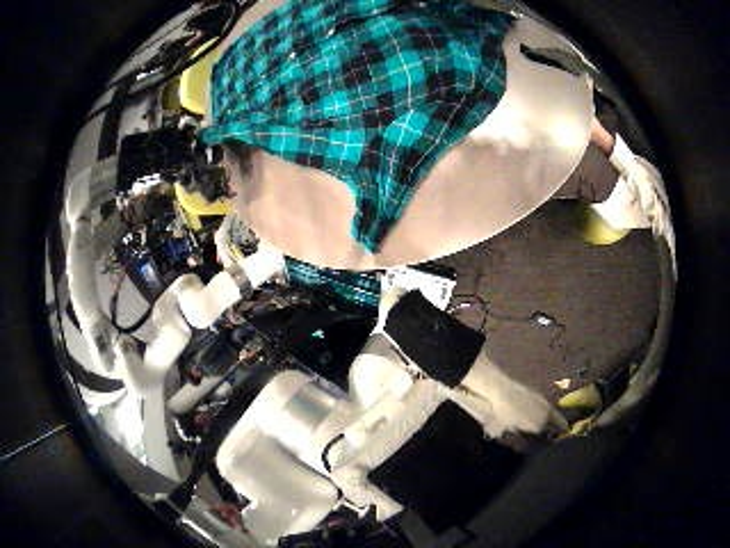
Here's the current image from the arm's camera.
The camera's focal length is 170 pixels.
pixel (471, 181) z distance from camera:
0.15 metres
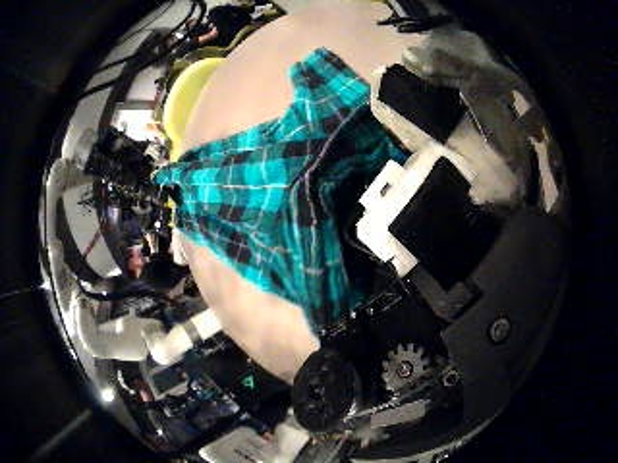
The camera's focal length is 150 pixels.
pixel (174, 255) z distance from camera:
1.17 metres
